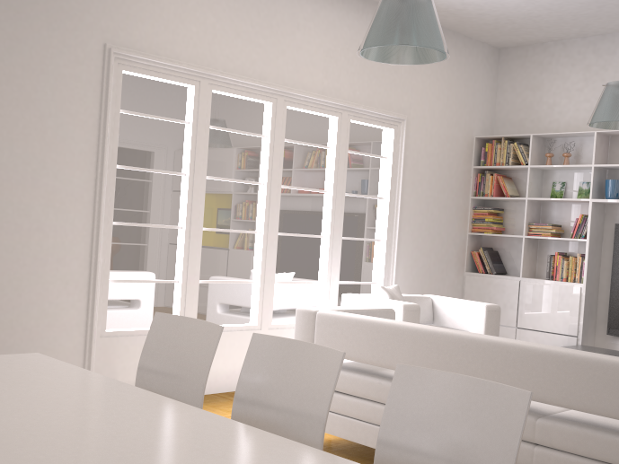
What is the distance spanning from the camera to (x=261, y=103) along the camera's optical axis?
6.55m

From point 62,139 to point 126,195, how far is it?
0.64m

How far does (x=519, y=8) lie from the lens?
24.3 feet

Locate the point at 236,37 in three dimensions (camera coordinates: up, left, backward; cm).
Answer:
(153, 57, -626)

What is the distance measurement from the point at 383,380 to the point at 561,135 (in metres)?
4.55

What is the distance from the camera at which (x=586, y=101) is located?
8.21 meters

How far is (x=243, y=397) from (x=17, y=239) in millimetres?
2682

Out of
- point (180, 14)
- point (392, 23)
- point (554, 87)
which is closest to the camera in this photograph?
point (392, 23)

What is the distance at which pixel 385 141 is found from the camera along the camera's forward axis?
7698 millimetres

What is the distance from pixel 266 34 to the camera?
21.3 feet

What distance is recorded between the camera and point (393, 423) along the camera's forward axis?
2505mm

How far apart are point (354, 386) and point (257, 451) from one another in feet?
8.39

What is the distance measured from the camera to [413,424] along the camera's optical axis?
247 centimetres

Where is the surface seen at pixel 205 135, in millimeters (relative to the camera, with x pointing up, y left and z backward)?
(737, 800, -6092)

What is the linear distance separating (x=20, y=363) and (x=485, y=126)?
6.67 metres

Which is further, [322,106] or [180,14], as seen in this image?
[322,106]

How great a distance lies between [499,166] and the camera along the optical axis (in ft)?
27.7

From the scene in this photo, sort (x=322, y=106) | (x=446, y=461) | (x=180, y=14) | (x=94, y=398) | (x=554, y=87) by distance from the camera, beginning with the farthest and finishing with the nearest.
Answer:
(x=554, y=87) > (x=322, y=106) > (x=180, y=14) > (x=94, y=398) > (x=446, y=461)

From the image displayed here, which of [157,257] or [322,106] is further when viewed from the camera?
[322,106]

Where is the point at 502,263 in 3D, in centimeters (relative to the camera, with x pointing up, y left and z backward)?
(-34, -207, -864)

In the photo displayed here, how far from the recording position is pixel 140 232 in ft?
18.9

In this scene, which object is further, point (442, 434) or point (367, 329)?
point (367, 329)

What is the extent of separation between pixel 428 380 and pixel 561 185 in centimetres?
621
